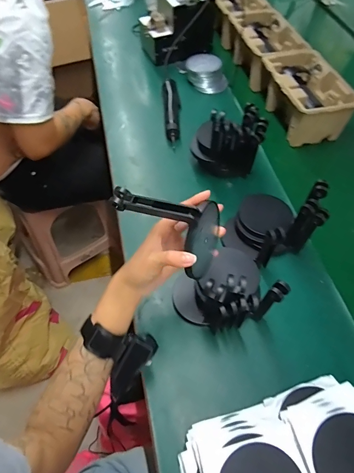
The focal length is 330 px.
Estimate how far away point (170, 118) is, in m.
0.792
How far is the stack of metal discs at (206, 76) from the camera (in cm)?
89.7
